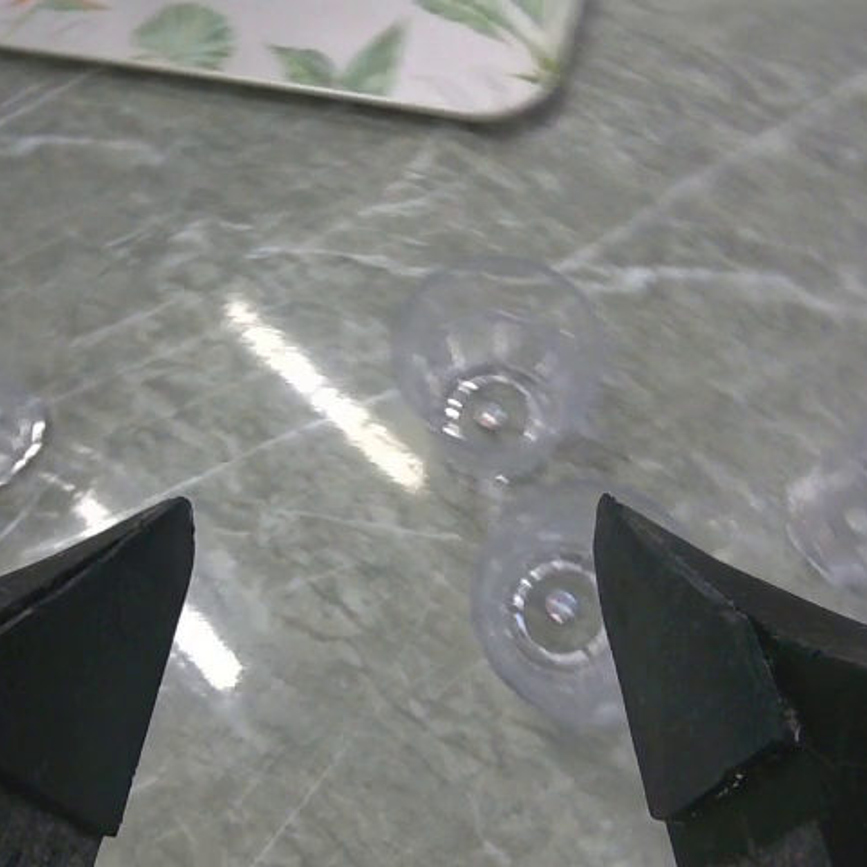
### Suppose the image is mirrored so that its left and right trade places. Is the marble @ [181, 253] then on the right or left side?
right

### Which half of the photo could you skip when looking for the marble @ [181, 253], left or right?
right

